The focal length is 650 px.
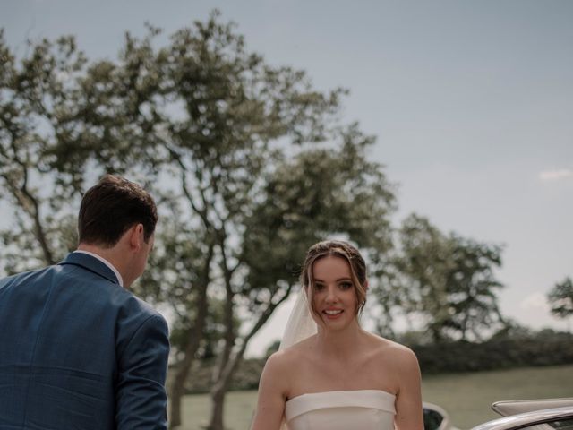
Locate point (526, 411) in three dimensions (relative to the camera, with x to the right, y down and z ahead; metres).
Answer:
(1.45, 1.18, 3.92)

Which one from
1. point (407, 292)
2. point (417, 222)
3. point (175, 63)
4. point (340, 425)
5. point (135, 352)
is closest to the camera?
point (135, 352)

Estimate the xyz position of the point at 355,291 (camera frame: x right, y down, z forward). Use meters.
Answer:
(0.40, 0.44, 3.76)

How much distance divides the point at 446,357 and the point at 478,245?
40320mm

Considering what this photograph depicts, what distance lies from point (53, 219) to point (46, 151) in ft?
10.0

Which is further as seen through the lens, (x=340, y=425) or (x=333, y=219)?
(x=333, y=219)

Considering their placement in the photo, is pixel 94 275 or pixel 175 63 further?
pixel 175 63

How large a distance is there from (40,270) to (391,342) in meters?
2.08

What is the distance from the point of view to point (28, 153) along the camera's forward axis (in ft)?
76.8

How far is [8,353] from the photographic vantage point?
228 centimetres

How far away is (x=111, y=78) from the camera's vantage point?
23656 mm

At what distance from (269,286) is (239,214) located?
10.1 feet

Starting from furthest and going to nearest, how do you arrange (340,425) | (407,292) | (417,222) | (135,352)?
(417,222), (407,292), (340,425), (135,352)

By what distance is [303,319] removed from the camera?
456 cm

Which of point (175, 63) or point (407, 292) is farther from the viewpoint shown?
point (407, 292)

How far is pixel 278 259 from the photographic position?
955 inches

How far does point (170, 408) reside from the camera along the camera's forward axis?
2725cm

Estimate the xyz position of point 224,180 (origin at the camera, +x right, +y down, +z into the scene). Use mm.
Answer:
(-2462, -1364, 25766)

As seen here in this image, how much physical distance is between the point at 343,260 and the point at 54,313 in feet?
6.19

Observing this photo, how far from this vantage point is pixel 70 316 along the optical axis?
2289mm

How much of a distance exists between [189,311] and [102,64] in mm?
15074

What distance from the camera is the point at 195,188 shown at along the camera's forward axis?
2597 centimetres

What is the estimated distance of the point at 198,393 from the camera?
42.6m
